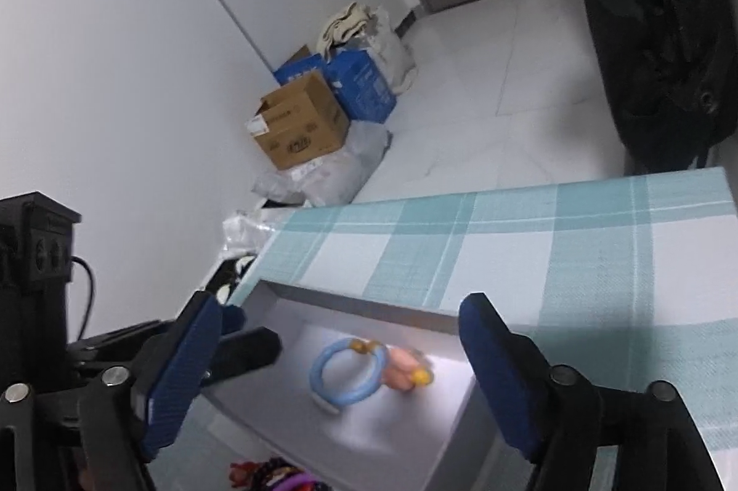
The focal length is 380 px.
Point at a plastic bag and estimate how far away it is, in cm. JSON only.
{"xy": [330, 180], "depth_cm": 113.8}
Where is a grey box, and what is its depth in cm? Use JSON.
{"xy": [409, 455], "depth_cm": 17.4}
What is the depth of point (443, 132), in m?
1.209
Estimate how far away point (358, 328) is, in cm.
24.4
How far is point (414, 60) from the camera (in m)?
1.824
